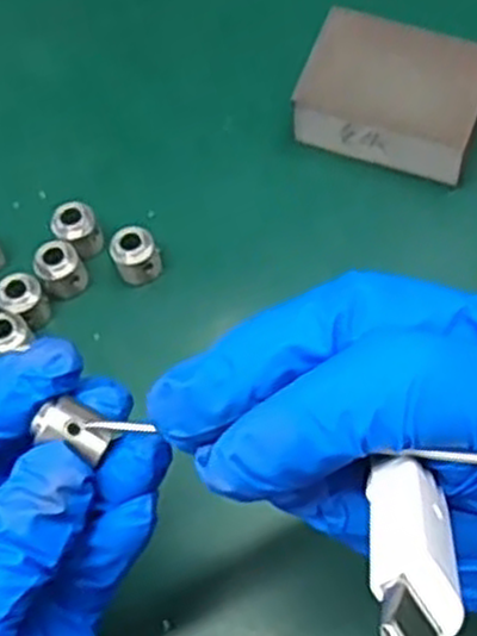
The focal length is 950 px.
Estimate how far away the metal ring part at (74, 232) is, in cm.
35.5
